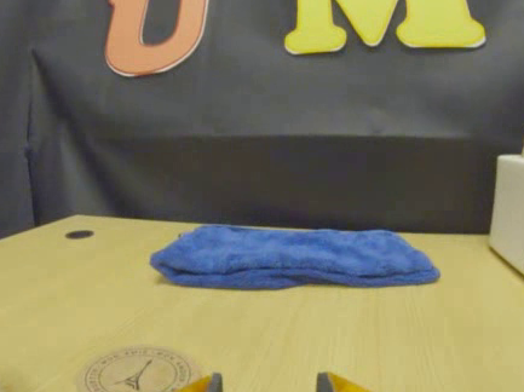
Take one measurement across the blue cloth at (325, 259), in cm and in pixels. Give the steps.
Physical size: about 36.5 cm
Opposite edges: (153, 255), (433, 263)
Apparent size = sqrt((433 - 153)^2 + (263 - 255)^2) = 280 px
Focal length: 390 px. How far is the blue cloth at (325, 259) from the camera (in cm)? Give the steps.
Depth = focal length * physical size / apparent size = 390 * 36.5 / 280 = 50.8 cm
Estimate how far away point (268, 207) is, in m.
0.736
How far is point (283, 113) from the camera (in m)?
0.688
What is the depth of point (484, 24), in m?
0.524
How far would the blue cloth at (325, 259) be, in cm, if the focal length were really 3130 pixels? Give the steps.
Depth = focal length * physical size / apparent size = 3130 * 36.5 / 280 = 408.0 cm
